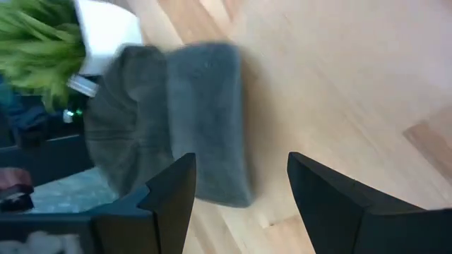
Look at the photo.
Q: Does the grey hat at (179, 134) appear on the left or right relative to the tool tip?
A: left
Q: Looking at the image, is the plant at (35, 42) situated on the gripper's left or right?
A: left
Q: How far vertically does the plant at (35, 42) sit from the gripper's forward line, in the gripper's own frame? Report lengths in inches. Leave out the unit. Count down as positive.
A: -2.2
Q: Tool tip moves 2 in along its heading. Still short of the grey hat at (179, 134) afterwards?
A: yes
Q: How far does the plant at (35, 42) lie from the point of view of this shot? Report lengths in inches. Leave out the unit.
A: 8.5
